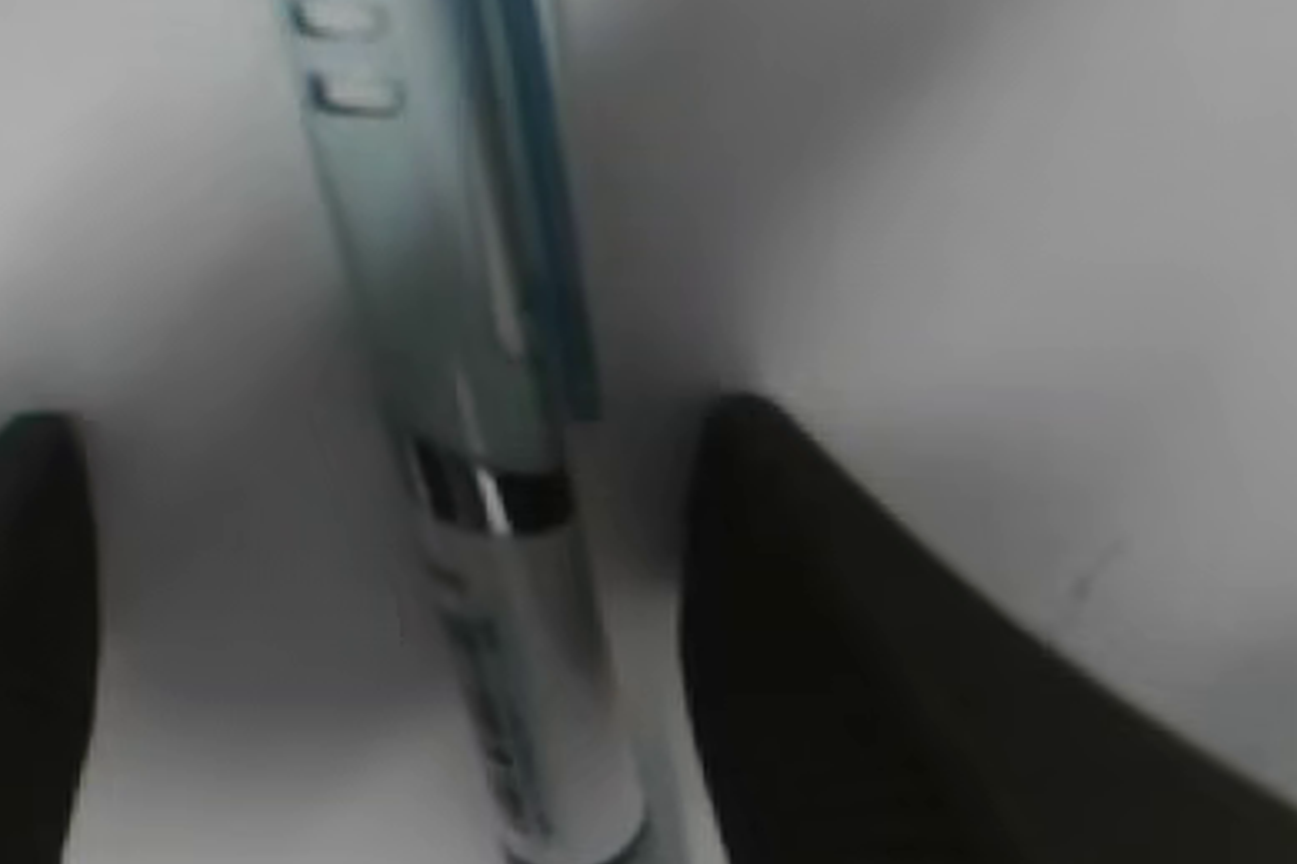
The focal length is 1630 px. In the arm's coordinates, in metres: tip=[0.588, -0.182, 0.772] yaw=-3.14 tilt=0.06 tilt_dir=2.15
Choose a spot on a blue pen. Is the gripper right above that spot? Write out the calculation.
Blue pen: pixel (425, 225)
Where the gripper would land: (396, 539)
Offset right in the picture ≈ 0.001 m
Offset up in the picture ≈ 0.031 m
Picture right, in the arm's axes = (cos(yaw), sin(yaw)) = (cos(-3.14), sin(-3.14)) = (-1.000, -0.002)
Picture up, in the arm's axes = (-sin(yaw), cos(yaw)) = (0.002, -1.000)
Move = offset right · picture right + offset up · picture up = 0.001 · (-1.000, -0.002) + 0.031 · (0.002, -1.000) = (-0.001, -0.031) m
Goal = tip + move = (0.588, -0.182) + (-0.001, -0.031) = (0.587, -0.213) m
Distance to move = √((-0.001)² + (-0.031)²) = 0.031 m
Lined up (within 0.02 m)? 0.031 ≥ 0.02, so no
